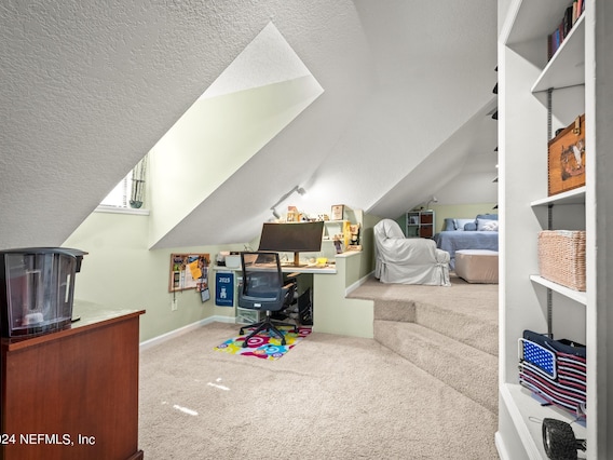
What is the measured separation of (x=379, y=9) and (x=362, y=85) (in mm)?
801

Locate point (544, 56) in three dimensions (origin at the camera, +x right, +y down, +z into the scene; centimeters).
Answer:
(112, -82, 135)

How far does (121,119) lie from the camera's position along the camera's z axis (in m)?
1.56

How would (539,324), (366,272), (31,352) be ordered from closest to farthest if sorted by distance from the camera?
(31,352) → (539,324) → (366,272)

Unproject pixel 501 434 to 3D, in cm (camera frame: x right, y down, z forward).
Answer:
(100, 105, 148)

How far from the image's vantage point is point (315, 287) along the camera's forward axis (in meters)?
3.36

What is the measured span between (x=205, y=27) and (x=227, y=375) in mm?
2320

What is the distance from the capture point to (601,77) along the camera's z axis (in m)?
0.70

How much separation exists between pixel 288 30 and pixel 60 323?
5.93 ft

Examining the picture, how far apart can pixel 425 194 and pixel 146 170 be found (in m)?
5.68

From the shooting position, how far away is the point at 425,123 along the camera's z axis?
3114mm

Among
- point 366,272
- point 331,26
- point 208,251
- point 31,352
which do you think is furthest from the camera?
point 366,272

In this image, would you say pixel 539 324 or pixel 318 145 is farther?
pixel 318 145

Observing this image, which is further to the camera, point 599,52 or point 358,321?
point 358,321

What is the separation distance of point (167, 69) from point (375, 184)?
290 cm

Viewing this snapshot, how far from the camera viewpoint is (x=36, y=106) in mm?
1269

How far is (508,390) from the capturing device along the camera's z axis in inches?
54.0

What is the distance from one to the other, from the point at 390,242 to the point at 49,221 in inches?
143

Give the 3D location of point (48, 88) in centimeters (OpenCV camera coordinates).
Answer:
(-103, -57, 124)

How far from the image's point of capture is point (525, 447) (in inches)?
43.1

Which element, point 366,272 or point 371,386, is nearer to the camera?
point 371,386

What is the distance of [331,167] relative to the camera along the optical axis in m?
3.72

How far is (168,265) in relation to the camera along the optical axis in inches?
126
